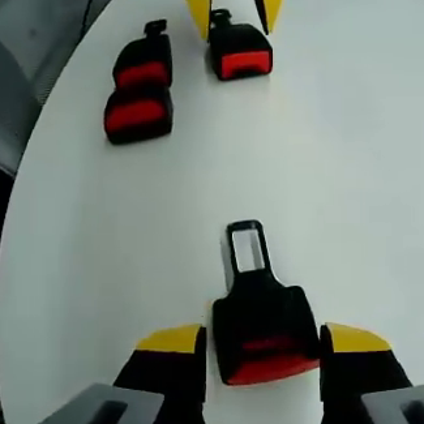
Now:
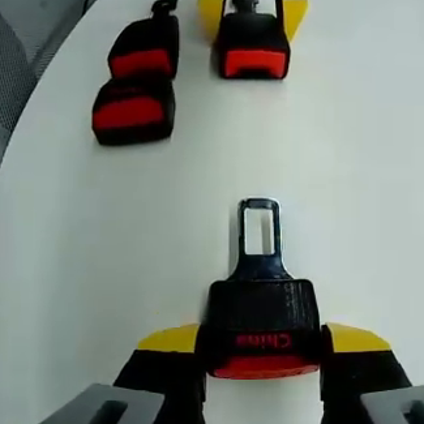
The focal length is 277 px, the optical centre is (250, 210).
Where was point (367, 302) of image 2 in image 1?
[351, 257]
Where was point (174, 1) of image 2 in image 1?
[163, 23]
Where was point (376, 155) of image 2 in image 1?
[350, 136]
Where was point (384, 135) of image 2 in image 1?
[356, 118]
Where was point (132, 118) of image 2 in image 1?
[138, 118]
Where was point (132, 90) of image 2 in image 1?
[136, 96]
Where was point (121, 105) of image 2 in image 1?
[128, 108]
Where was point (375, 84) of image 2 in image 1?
[347, 77]
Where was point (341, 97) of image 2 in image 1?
[316, 90]
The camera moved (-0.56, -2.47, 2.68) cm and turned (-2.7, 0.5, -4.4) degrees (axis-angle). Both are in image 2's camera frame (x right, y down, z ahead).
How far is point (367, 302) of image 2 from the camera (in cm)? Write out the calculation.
In image 1: (351, 257)
Lens distortion: too large to triangulate
Estimated depth ≈ 14.0 cm
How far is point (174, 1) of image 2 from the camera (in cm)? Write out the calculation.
In image 1: (163, 23)
Lens distortion: too large to triangulate
Estimated depth ≈ 23.0 cm
